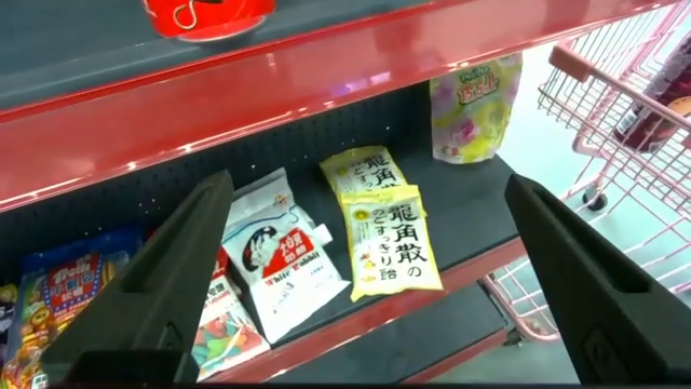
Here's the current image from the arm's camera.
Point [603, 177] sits 113 cm from the camera.
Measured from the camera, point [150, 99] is 16 cm away.
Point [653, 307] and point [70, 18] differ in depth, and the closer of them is point [653, 307].
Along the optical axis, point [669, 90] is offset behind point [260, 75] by 32 cm.
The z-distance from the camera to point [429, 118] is 65 cm.
